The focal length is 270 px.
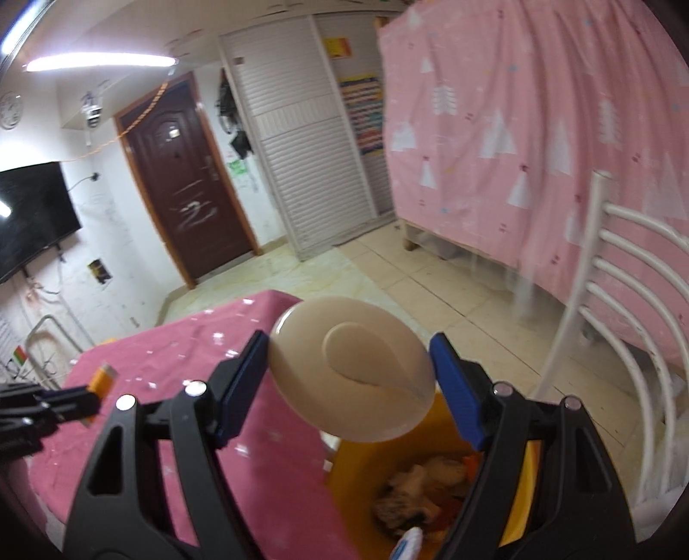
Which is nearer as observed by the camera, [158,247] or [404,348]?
[404,348]

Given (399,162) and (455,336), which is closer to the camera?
(455,336)

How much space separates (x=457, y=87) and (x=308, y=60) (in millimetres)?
1290

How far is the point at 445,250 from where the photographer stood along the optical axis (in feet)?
5.128

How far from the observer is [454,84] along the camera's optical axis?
92.7 cm

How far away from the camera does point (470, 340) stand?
3.445 feet

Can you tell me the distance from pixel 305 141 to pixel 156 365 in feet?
6.232

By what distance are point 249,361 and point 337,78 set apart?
2283 mm

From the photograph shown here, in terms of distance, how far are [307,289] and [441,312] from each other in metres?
0.935

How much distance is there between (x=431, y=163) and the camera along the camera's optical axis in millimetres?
1253

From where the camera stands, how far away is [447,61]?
34.84 inches

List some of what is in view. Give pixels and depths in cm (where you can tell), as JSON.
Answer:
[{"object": "beige disc", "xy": [351, 371], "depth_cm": 9.6}, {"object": "yellow bin", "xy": [528, 496]}]

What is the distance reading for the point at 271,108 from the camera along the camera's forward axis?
162.0cm

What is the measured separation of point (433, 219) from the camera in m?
1.394

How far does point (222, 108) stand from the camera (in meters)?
1.528

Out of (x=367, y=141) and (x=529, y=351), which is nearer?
(x=529, y=351)

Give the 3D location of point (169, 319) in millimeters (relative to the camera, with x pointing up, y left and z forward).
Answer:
(-457, 1703, 2067)

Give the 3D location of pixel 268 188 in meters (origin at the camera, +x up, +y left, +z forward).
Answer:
(0.629, 0.603, 1.868)
